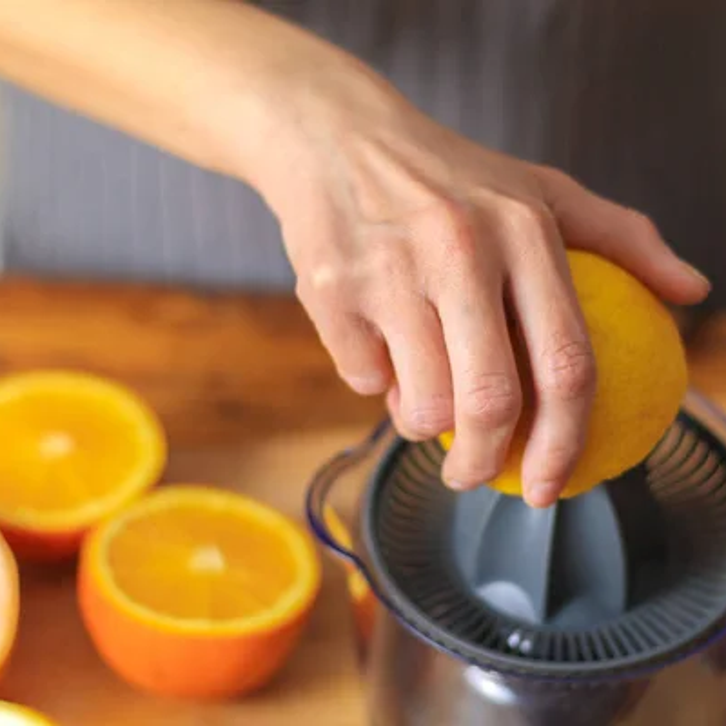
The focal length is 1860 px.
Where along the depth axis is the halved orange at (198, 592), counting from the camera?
approx. 614 mm

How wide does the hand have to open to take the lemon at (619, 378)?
approx. 63 mm

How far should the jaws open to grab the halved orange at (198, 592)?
approx. 79 mm

